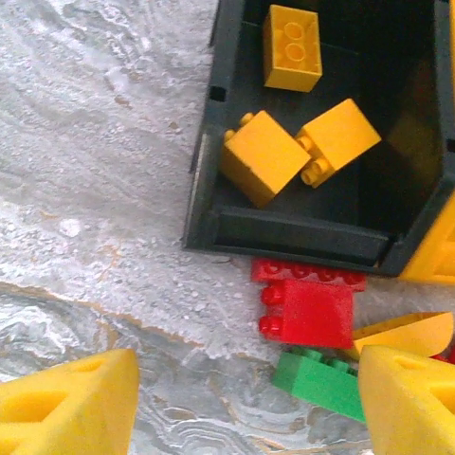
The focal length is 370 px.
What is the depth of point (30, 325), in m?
0.186
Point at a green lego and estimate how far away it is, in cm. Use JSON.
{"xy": [322, 381], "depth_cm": 18.2}
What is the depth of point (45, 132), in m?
0.210
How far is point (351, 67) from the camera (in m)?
0.269
